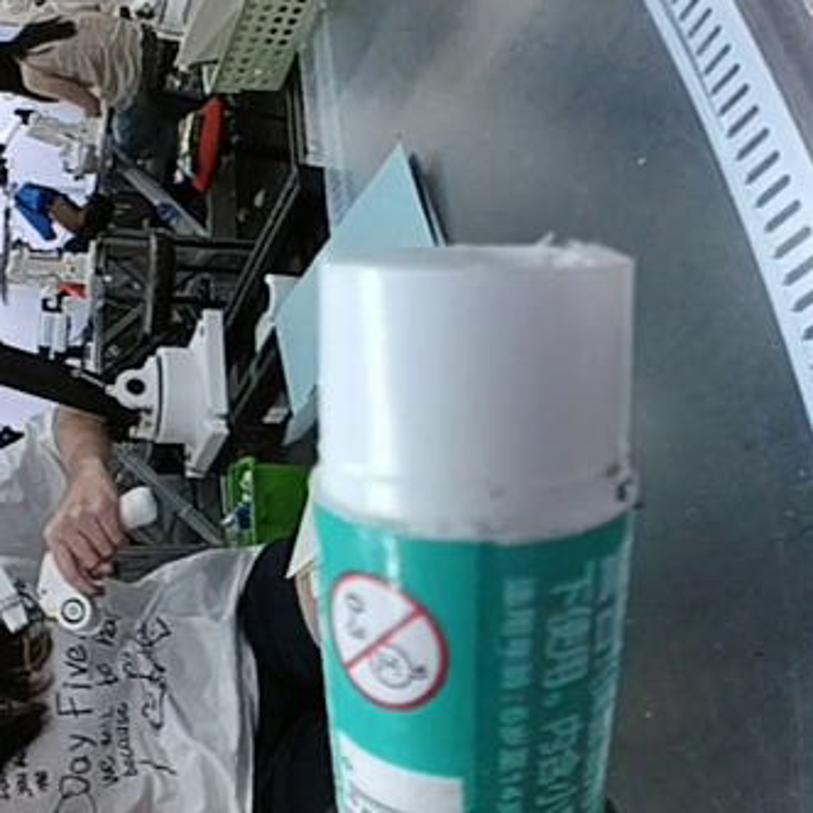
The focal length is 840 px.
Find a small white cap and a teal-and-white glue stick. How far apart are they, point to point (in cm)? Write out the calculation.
Small white cap: pixel (476, 366), depth: about 4.7 cm
Teal-and-white glue stick: pixel (476, 488), depth: about 4.9 cm
Gap across the image: about 0.7 cm
Depth gap = 4.9 - 4.7 = 0.2 cm
Distance = sqrt(gap across the image^2 + depth gap^2) = sqrt(0.7^2 + 0.2^2) = 0.7 cm
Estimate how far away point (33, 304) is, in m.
3.096
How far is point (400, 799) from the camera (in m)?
0.056
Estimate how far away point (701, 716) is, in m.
0.301
